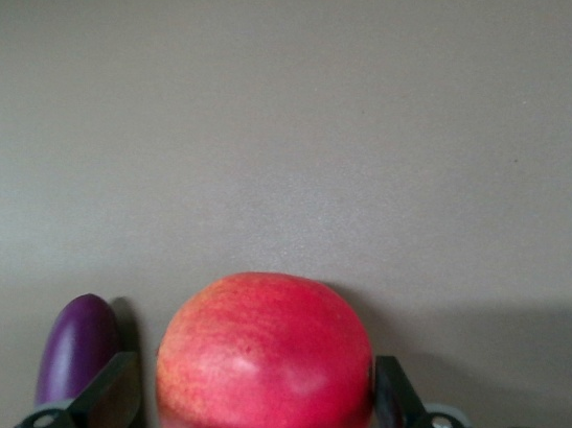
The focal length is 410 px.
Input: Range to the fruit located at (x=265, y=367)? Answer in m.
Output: 0.123 m
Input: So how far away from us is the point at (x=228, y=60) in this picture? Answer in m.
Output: 0.222 m
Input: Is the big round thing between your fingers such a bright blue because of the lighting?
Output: It's not blue, it's red.
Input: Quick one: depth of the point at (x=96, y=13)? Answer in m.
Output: 0.262 m
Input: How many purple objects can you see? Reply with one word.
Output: One
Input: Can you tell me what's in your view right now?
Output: A large round red fruit sits between my gripper fingers on a plain grey surface, with a smooth purple object like an eggplant to its left.
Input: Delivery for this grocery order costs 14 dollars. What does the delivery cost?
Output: The delivery costs 14 dollars.
